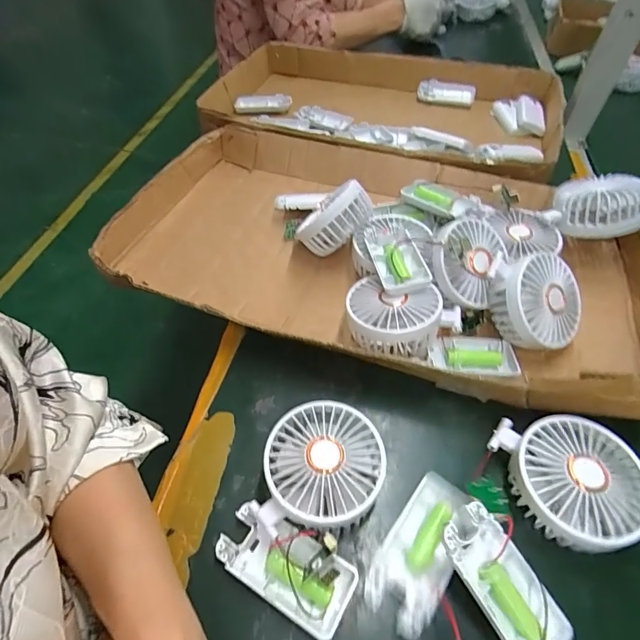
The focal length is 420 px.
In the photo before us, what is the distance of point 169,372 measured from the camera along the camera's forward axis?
55.57 inches

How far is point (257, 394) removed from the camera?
1.255 feet

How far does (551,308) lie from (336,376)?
204 millimetres

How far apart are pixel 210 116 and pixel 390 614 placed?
64.3 centimetres

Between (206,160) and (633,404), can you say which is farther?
(206,160)

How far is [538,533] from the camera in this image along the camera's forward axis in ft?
1.030

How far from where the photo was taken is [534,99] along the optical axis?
2.267 feet

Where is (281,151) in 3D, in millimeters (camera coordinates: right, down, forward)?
(-55, -242, 602)

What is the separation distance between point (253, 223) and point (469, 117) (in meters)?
0.457

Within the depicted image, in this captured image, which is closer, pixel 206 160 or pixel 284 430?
pixel 284 430

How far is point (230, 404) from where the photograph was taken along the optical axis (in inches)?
14.83

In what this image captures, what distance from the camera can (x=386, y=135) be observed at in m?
0.628

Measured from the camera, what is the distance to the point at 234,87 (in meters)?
0.808

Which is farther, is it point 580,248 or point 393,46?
point 393,46

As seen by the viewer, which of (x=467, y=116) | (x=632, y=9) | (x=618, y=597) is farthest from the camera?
(x=467, y=116)

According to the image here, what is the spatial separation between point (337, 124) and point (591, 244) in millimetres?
414

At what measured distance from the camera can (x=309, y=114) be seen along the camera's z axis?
0.698m

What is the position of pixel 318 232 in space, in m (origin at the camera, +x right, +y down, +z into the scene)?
(-0.002, -0.090, 0.434)

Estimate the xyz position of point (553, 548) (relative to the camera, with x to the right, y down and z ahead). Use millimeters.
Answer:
(169, 165, 310)

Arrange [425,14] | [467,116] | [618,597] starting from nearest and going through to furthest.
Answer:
[618,597] → [467,116] → [425,14]

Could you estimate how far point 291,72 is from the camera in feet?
2.681

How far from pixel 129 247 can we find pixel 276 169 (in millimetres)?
250

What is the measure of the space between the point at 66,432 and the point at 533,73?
0.838 meters
